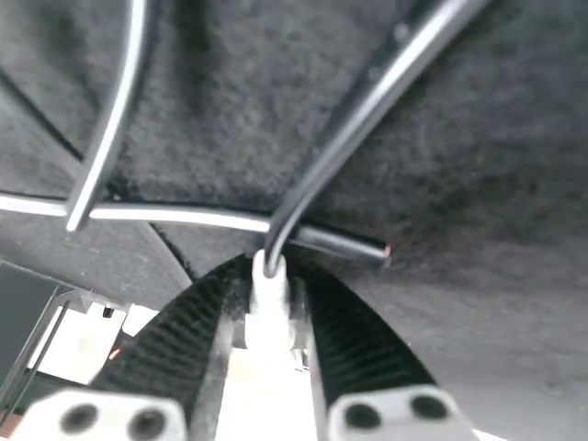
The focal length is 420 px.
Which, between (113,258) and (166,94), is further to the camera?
(113,258)

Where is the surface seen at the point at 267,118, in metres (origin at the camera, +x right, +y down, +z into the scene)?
(-0.004, -0.017, 0.073)

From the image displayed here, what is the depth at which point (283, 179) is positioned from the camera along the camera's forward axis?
0.290ft

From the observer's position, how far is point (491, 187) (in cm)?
7.3

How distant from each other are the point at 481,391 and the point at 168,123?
0.215m

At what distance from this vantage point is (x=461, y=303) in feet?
0.402

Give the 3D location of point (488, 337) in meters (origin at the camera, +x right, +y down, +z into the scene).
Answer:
(0.068, 0.042, 0.143)

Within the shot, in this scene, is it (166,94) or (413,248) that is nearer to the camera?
(166,94)

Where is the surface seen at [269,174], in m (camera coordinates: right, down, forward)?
(-0.004, -0.009, 0.088)

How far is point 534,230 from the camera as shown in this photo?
0.081 m

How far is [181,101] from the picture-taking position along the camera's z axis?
75 mm

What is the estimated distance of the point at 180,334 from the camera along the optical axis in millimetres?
97

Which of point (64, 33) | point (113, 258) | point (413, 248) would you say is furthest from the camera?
point (113, 258)

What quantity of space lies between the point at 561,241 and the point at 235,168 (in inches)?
2.64

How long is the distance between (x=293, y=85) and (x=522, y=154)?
0.037 meters

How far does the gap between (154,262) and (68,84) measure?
0.106 m

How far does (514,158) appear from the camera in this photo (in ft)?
0.216

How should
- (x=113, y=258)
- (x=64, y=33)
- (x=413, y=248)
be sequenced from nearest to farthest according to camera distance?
1. (x=64, y=33)
2. (x=413, y=248)
3. (x=113, y=258)

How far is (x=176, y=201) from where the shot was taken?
0.364ft

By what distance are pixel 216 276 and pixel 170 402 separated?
0.046m

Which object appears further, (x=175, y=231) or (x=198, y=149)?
(x=175, y=231)

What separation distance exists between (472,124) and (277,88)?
0.030 m

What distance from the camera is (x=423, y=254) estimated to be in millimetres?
102
